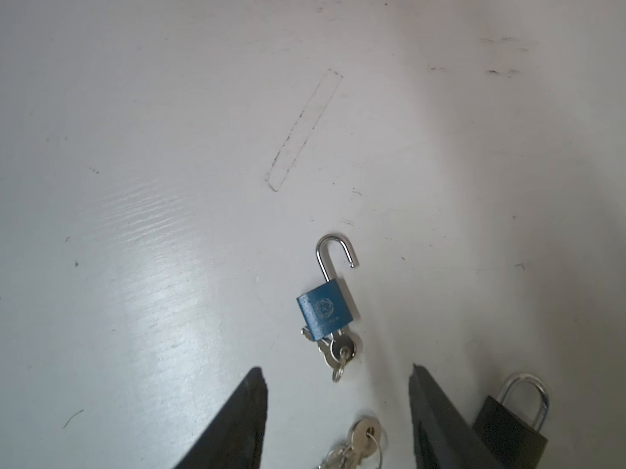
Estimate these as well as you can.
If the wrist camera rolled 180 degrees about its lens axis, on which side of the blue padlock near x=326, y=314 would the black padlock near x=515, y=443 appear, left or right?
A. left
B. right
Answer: A.
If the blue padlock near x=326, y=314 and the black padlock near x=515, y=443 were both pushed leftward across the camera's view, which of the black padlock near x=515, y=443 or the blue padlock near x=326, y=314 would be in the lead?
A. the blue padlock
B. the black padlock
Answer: A.
